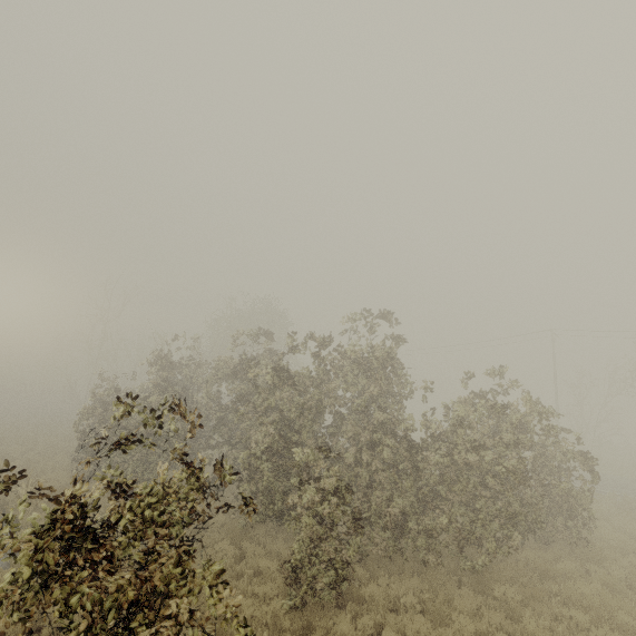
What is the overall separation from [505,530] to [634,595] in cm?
362

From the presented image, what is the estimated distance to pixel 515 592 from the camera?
8742mm

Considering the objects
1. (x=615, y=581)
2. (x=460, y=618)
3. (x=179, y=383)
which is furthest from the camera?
(x=179, y=383)

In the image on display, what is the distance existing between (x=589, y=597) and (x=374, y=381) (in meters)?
7.06

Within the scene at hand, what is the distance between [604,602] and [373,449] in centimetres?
588

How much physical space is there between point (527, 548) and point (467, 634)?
4.79 m

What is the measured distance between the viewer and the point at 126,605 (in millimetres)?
2947

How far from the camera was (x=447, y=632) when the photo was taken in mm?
7028

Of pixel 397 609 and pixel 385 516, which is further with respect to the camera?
pixel 385 516

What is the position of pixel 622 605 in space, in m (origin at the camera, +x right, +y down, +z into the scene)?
(6.93, 6.58, 8.11)

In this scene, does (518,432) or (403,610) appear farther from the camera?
(518,432)

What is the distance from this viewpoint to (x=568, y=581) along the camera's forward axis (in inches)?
354

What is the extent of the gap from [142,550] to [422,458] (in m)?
9.04

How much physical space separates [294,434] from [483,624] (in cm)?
599

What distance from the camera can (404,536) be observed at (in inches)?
401

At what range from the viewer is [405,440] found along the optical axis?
34.3ft

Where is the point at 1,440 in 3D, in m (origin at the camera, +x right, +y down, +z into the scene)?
(-19.69, 7.72, 22.31)

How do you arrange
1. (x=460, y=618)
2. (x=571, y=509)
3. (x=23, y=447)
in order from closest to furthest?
(x=460, y=618) → (x=571, y=509) → (x=23, y=447)

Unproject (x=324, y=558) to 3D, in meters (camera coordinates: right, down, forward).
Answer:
(0.14, 4.85, 7.15)

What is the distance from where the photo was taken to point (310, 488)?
8030 mm

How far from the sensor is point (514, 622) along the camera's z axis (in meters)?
7.95

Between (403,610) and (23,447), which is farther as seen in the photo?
(23,447)
